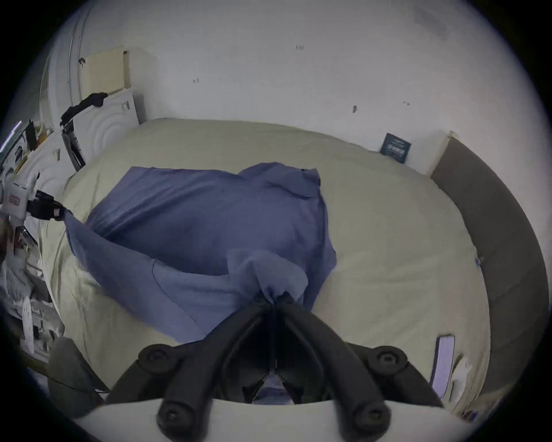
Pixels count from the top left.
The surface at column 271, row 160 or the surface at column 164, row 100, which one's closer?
The surface at column 271, row 160.

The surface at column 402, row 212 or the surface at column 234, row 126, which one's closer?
The surface at column 402, row 212.

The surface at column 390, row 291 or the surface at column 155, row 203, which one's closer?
The surface at column 390, row 291.

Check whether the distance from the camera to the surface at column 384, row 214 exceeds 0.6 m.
No.

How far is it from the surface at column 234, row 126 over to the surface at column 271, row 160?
0.404 m.

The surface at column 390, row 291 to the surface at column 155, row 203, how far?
0.539 m.

